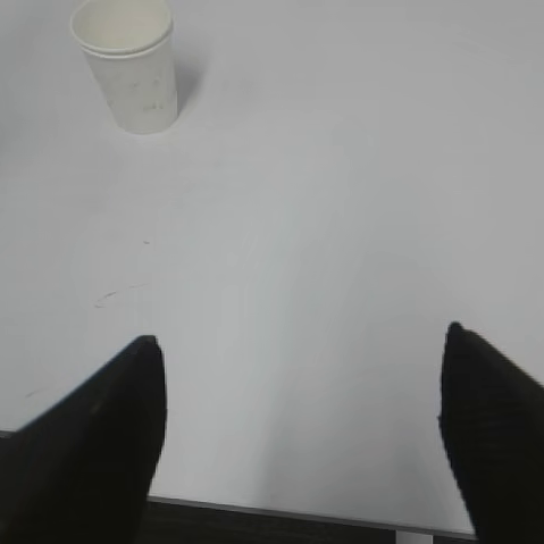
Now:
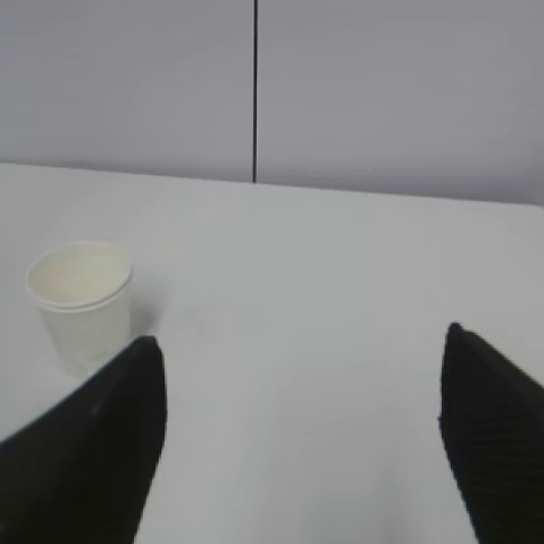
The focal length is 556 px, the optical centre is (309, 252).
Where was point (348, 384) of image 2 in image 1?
[383, 146]
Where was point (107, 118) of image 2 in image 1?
out of view
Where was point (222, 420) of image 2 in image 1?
[264, 173]
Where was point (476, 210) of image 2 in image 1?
out of view
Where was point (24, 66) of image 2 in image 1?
out of view
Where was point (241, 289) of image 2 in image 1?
[279, 54]
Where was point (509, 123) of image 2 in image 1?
out of view
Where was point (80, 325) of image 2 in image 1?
[126, 72]
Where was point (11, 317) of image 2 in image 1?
[57, 74]
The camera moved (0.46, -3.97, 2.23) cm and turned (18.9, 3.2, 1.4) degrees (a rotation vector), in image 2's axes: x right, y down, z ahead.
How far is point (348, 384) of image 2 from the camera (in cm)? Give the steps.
In image 1: (383, 146)
Lens distortion: small
Without the rotation = (383, 146) rotated by (-18.9, -3.2, -1.4) degrees = (351, 330)
Parallax in y = 330 - 384 = -54 px
Pixels from centre = 330 - 252 = 78 px
Depth = (focal length * move down - pixels from centre * move ahead) / parallax = (556 * (-3.97) - 78 * 2.23) / (-54) = (-2207.32 - 173.94) / (-54) = -2381.26 / (-54) = 44.1 cm
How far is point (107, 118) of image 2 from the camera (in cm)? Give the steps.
In image 1: out of view, so can't triangulate
Depth ~ 66.3 cm
